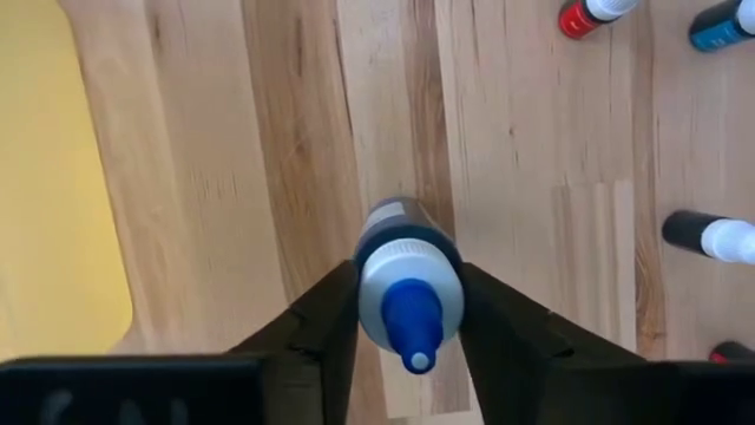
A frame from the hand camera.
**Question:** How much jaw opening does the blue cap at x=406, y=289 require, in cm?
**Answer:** roughly 1.2 centimetres

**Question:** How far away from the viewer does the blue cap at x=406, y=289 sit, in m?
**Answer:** roughly 0.086 metres

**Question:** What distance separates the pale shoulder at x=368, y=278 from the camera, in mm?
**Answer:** roughly 90 millimetres

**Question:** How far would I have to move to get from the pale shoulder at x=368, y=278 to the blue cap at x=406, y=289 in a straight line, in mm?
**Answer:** roughly 10 millimetres

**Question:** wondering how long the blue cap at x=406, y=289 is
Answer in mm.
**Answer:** roughly 21 millimetres

